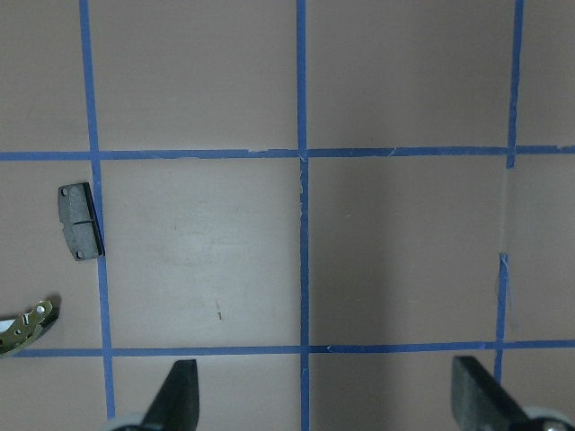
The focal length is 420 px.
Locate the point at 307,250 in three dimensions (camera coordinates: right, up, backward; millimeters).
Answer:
(21, -40, -495)

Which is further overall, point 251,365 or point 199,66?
point 251,365

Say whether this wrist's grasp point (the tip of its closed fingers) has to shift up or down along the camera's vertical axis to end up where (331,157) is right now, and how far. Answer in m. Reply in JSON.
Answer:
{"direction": "up", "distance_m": 0.126}

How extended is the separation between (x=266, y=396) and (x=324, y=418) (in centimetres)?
7.9

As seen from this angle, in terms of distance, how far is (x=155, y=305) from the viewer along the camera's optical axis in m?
0.501

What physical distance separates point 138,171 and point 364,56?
0.288 meters

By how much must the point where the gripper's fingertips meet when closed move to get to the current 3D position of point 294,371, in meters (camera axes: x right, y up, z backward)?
(-0.007, -0.133, -0.353)

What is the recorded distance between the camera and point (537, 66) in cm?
47.2

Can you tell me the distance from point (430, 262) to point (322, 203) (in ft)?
0.487

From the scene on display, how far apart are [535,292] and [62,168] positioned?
1.901 ft

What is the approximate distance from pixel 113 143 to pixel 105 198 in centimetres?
6.5

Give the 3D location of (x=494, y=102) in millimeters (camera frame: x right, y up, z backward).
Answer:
(234, 131, -476)

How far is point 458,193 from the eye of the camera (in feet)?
1.604

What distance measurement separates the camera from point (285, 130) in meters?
0.477

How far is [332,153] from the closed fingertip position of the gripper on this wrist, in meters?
0.349

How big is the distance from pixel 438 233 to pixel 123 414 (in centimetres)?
44.7

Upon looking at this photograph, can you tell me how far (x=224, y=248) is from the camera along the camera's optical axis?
1.618 ft

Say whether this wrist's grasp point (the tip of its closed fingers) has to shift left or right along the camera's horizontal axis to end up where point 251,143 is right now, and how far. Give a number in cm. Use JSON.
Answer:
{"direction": "left", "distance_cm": 5.7}

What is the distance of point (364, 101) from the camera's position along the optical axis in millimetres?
474

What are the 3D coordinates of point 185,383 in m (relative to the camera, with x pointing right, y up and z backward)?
(-0.032, -0.052, -0.129)

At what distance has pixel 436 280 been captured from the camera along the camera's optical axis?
50.2 centimetres

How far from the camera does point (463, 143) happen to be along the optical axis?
0.482 metres

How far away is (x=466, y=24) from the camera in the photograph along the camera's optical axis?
465mm

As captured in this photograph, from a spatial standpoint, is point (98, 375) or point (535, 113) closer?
point (535, 113)
